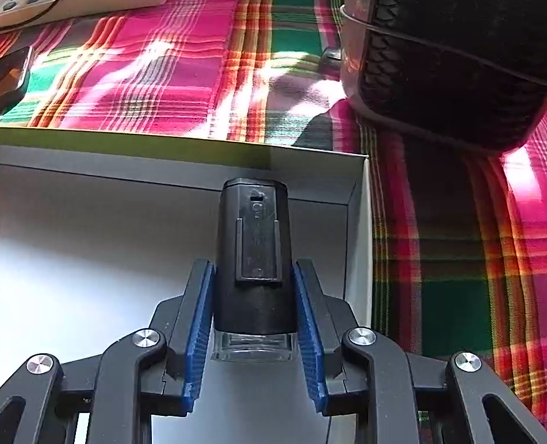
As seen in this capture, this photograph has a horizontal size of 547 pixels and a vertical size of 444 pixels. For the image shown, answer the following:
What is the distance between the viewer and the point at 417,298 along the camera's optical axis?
14.2cm

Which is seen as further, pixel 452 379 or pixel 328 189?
pixel 328 189

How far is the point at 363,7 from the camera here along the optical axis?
13.0 cm

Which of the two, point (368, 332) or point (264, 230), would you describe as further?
point (264, 230)

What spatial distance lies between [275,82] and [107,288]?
15.1cm

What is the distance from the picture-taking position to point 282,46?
0.23 m

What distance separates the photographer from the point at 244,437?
4.48 inches

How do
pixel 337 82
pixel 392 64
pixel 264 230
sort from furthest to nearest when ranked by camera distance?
1. pixel 337 82
2. pixel 392 64
3. pixel 264 230

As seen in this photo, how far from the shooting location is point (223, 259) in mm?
117

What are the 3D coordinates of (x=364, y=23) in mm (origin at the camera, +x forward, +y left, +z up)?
(134, -42, 85)

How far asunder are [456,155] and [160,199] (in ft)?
0.52

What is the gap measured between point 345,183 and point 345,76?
0.212 feet

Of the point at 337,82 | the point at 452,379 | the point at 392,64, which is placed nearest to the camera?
the point at 452,379

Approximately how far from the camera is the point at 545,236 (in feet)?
0.51

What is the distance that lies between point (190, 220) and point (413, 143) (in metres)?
0.12

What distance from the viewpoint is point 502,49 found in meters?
0.11

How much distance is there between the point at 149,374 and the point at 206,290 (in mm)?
35

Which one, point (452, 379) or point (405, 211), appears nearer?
point (452, 379)

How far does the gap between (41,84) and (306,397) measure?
0.27 metres

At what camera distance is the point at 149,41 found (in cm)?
23.1

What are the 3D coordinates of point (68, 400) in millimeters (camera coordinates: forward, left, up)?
(62, 44, -42)

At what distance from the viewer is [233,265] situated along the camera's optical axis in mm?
115

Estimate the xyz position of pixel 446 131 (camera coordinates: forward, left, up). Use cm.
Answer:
(16.2, -8.9, 4.4)
